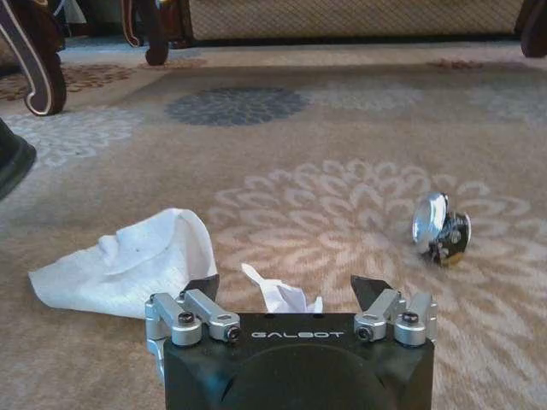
(1) Let me check the distance from the spot at (173,202) to the spot at (14,382). (Unit: cm)
Solution: They're about 26.4 centimetres apart.
(2) Judge whether the spot at (173,202) lies more than 100 centimetres away from the camera.
Solution: no
(3) From this vantage point, how far off is the spot at (502,237), in cm?
Solution: Estimated at 37.5 centimetres.
(4) I need to know: is the spot at (124,238) nearer the camera than the spot at (267,40) is?
Solution: yes
(5) In this image, which is closer: the spot at (298,143) or the spot at (14,382)?
Solution: The spot at (14,382) is closer to the camera.
